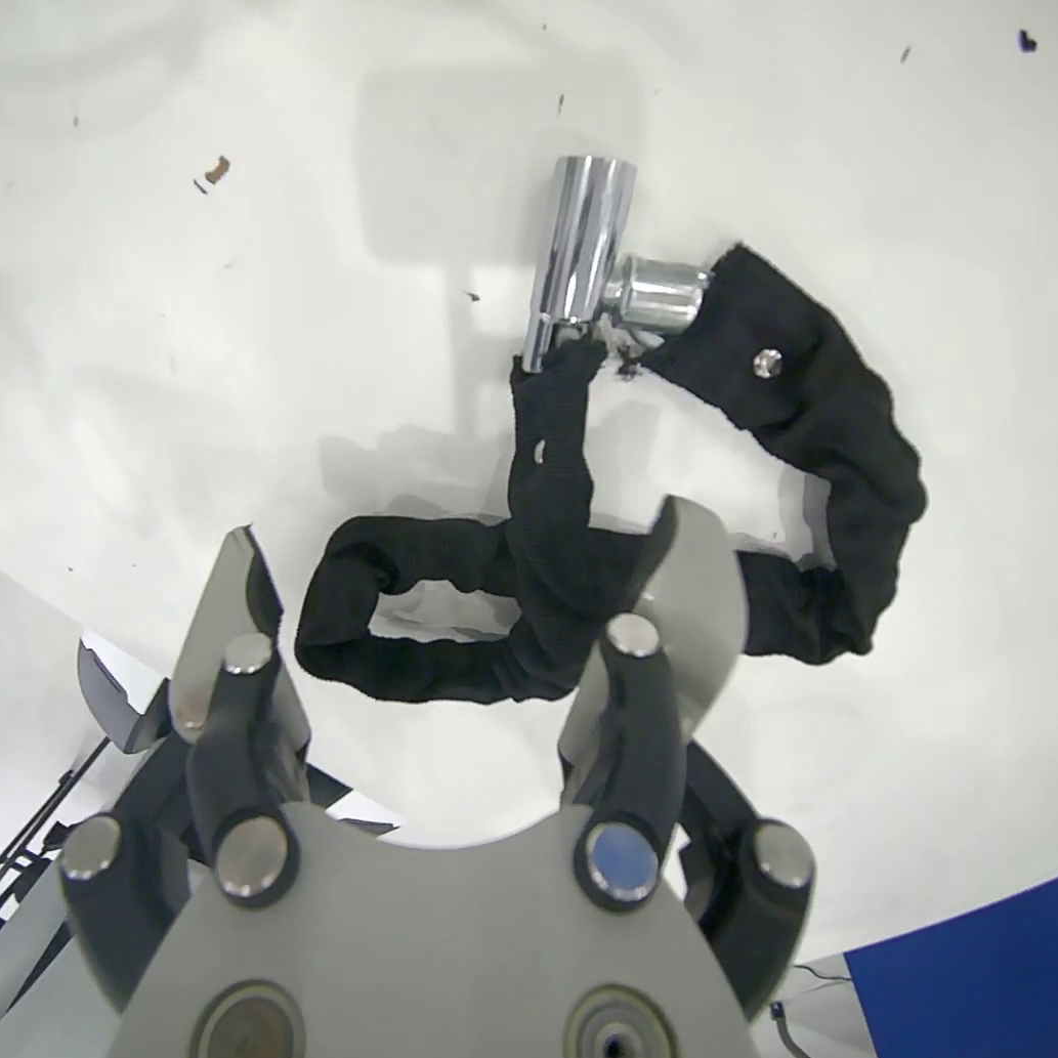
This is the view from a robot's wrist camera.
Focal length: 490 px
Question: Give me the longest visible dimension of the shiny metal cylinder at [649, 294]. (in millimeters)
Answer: roughly 23 mm

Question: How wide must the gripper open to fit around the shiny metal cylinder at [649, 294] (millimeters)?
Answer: roughly 16 mm

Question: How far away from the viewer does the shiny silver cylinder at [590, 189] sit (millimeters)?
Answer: roughly 107 mm

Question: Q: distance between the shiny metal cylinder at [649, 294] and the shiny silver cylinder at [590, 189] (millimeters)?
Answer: roughly 27 mm

